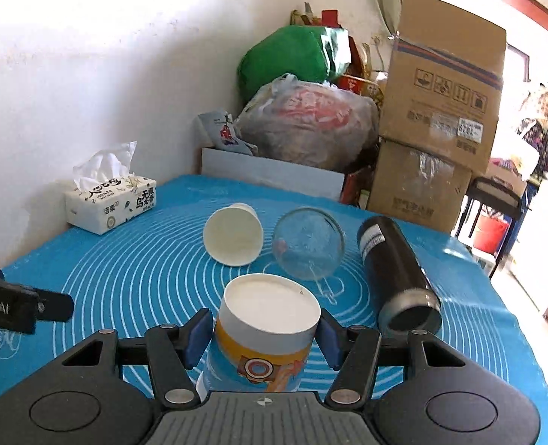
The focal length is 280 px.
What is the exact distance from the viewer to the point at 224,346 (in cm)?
11.4

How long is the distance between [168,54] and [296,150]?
1.208ft

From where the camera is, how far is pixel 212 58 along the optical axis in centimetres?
63.3

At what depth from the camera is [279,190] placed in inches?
25.06

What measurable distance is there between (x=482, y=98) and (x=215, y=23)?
2.134 ft

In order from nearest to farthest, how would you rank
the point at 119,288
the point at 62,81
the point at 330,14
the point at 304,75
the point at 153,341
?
the point at 153,341, the point at 119,288, the point at 62,81, the point at 304,75, the point at 330,14

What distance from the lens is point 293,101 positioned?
676mm

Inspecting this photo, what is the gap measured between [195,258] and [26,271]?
0.221 metres

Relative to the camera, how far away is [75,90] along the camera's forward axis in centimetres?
30.1

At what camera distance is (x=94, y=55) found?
30.6 centimetres

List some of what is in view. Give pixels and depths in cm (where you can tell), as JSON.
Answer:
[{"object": "white paper cup", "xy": [233, 236], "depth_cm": 31.2}, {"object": "black flask", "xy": [397, 272], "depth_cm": 25.1}, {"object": "clear glass", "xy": [308, 242]}]

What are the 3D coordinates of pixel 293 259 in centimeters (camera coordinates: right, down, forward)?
(2.3, 4.3, 32.8)

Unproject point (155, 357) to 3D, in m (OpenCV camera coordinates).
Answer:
(-0.035, 0.039, 0.070)

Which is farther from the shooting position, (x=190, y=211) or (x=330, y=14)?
(x=330, y=14)

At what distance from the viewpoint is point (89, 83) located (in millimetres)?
319

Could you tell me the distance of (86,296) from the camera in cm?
22.6

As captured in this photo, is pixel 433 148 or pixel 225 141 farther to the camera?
pixel 225 141

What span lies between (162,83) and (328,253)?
465 millimetres
